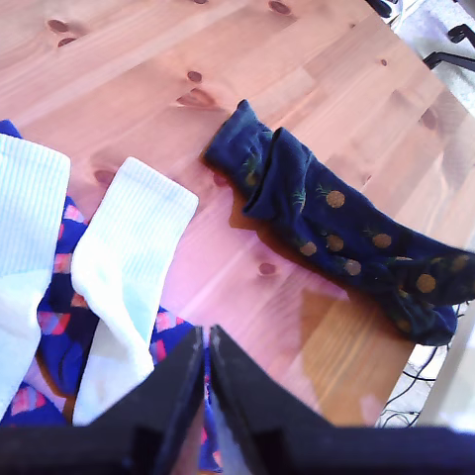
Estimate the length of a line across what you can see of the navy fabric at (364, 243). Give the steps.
True span ≈ 23.6 cm
Edge pixels: (210, 143), (456, 303)
Span in the image = √((456 - 210)² + (303 - 143)²) = 293 px
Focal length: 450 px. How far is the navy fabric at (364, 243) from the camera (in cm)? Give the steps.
Depth = focal length × true span / span in the image = 450 × 23.6 / 293 = 36.2 cm
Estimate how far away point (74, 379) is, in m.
0.275
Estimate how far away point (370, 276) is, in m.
0.392
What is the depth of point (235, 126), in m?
0.400
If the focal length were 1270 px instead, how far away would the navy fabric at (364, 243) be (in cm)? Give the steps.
Depth = focal length × true span / span in the image = 1270 × 23.6 / 293 = 102.3 cm
